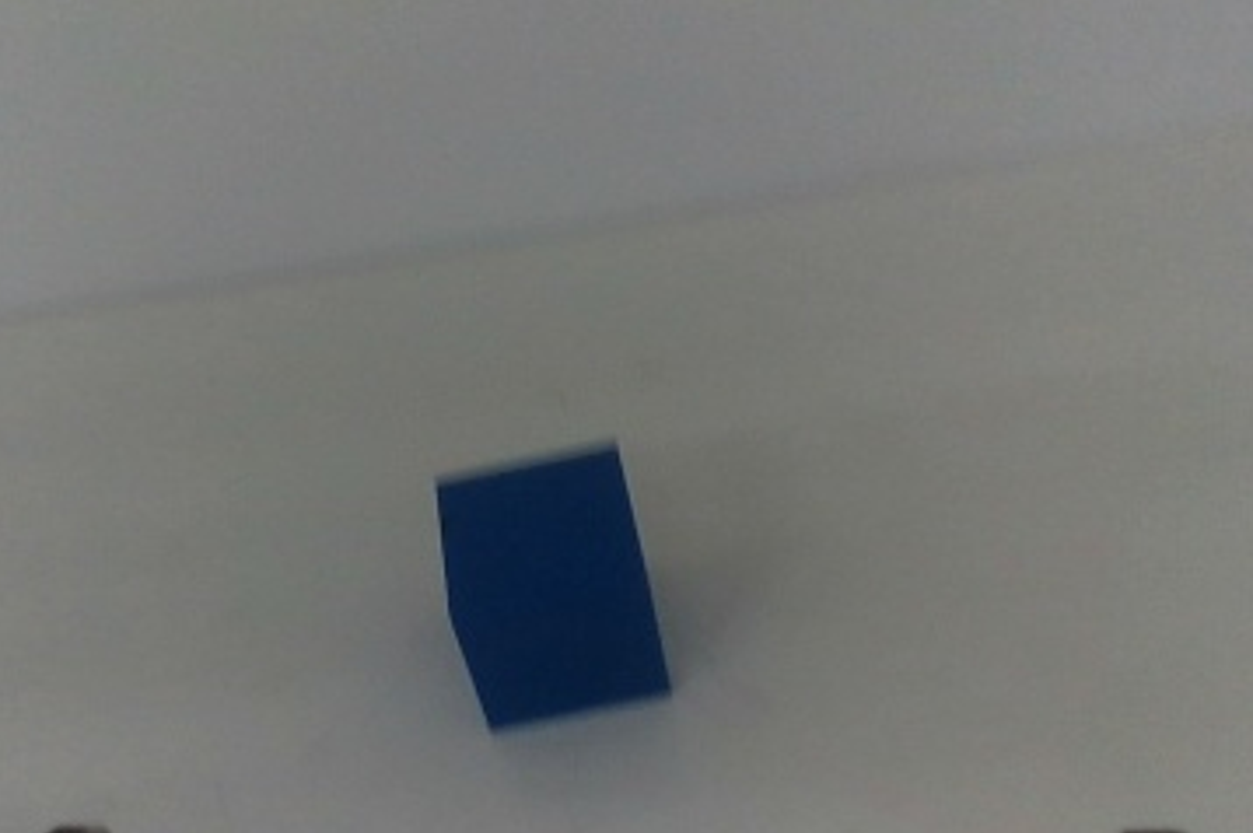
Quick check: width of the blue cube?
Somewhere near 1.9 inches.
How far away from the viewer does the blue cube sit?
The blue cube sits about 15.1 inches away.
